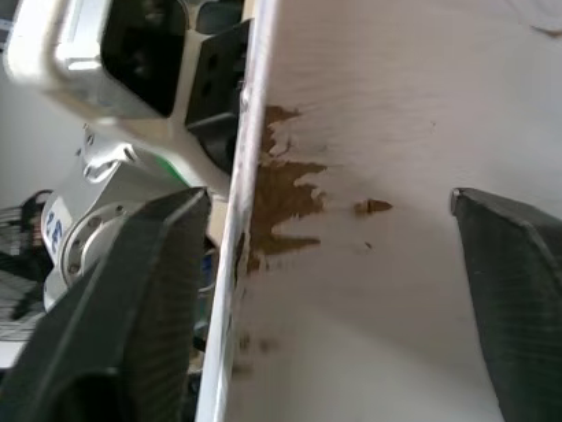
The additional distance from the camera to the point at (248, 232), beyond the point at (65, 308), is 40 mm.
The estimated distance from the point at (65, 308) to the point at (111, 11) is 97 mm.
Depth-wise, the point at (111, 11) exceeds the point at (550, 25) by 29 mm.
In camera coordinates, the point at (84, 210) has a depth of 270 mm.
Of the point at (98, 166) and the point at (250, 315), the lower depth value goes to the point at (250, 315).
